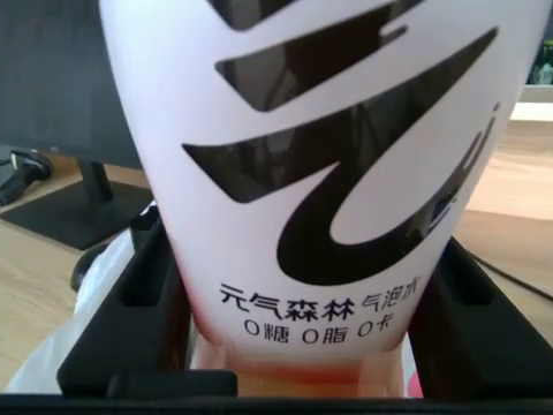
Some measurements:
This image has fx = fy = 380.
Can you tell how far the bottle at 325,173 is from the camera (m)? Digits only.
0.056
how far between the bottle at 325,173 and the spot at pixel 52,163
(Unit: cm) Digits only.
85.2
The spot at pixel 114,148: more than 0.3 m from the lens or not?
Yes
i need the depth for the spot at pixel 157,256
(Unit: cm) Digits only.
9.7
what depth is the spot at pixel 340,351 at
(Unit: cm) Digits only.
8.3
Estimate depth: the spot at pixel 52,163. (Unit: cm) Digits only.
76.1
